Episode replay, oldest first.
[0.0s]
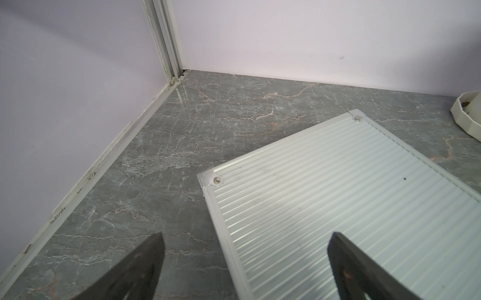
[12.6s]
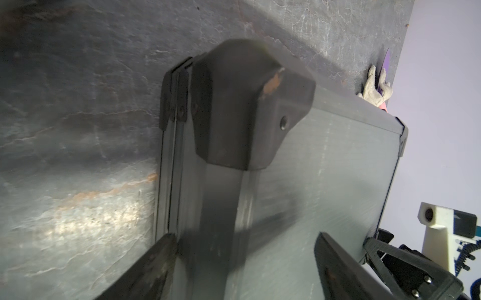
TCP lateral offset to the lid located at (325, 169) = 5.5 centimeters right
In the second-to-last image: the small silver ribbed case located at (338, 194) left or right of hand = right
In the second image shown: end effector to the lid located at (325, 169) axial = 3.3 centimeters
